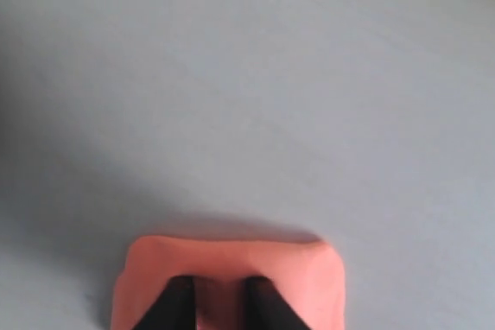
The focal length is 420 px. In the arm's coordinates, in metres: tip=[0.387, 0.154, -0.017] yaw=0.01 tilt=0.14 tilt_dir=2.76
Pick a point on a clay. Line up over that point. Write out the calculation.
Clay: at (309, 272)
Where the gripper would land: (222, 309)
Error right in the picture: about 0.022 m
Error up in the picture: about 0.015 m
Picture right, in the arm's axes = (cos(yaw), sin(yaw)) = (cos(0.01), sin(0.01)) = (1.000, 0.010)
Picture up, in the arm's axes = (-sin(yaw), cos(yaw)) = (-0.010, 1.000)
Move = error right * picture right + error up * picture up = 0.022 * (1.000, 0.010) + 0.015 * (-0.010, 1.000) = (0.022, 0.015) m
Goal = tip + move = (0.387, 0.154) + (0.022, 0.015) = (0.409, 0.169) m
Length of the move = sqrt(0.022^2 + 0.015^2) = 0.027 m
Lined up to begin with (within 0.02 m)? 0.027 >= 0.02, so no
